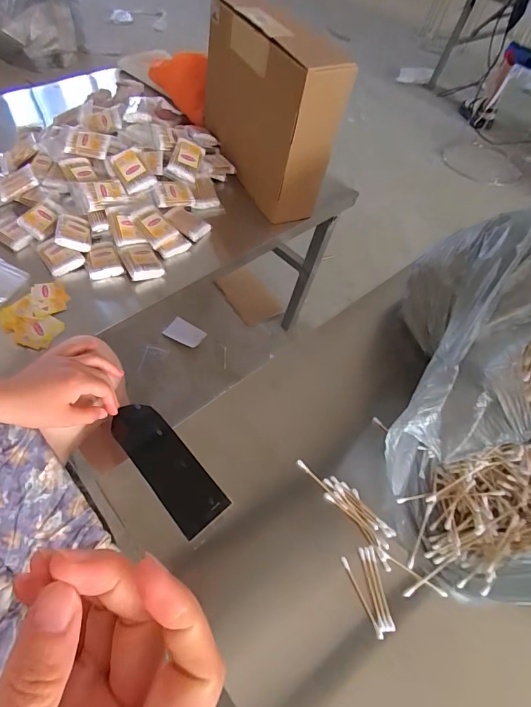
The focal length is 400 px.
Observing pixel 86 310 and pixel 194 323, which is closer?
pixel 86 310

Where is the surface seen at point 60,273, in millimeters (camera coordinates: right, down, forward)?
(-333, -131, 584)

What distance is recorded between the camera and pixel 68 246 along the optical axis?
59.0 centimetres

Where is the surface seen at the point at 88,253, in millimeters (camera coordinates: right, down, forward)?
(-296, -168, 604)

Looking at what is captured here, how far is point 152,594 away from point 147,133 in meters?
0.805

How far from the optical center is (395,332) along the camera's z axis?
696 millimetres

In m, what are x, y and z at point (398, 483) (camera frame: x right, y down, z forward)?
(0.137, 0.139, 0.469)

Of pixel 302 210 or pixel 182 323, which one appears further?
pixel 182 323

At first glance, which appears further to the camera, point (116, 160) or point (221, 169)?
point (221, 169)

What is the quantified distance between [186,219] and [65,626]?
2.156ft

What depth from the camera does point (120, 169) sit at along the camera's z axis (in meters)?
0.652

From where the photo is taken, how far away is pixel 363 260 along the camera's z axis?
6.024ft

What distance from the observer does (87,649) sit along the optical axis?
14.8 cm

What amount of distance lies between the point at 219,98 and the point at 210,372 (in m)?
0.673

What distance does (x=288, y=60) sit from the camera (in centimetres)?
60.5

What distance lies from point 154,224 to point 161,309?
52.5 centimetres

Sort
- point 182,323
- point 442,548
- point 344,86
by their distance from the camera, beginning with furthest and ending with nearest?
1. point 182,323
2. point 344,86
3. point 442,548

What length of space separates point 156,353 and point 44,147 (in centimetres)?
58.3

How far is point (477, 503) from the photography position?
0.481 meters

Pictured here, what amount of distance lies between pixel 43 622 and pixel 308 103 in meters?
0.660

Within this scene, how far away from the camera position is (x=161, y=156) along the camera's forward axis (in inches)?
28.25

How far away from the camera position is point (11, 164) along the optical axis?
2.230 feet

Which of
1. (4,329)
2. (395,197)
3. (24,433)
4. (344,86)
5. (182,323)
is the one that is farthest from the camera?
(395,197)
